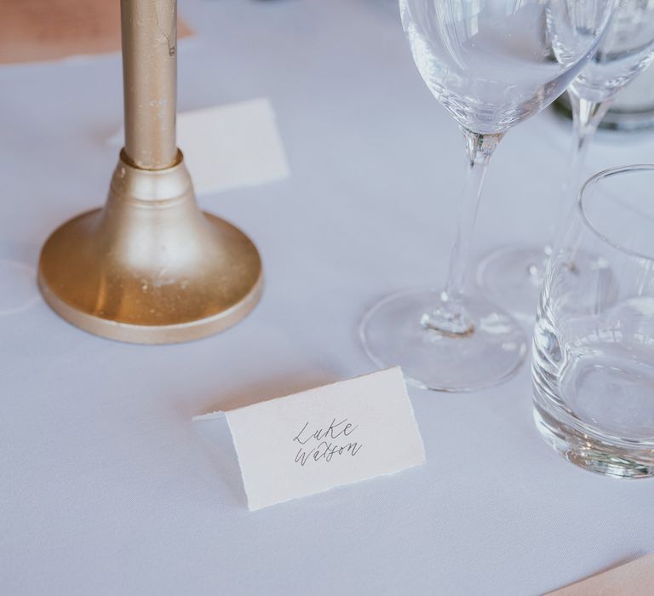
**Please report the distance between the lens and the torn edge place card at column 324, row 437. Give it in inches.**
~24.2 inches.

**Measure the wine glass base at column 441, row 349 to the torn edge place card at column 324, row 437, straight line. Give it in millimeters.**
~104 millimeters.

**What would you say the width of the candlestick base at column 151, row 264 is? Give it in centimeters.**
~10.0 centimeters.

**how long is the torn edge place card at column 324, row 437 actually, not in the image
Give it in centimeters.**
~7.4 centimeters.

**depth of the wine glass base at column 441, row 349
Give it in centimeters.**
~69.6 centimeters.

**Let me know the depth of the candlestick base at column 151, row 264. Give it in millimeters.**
~677 millimeters.

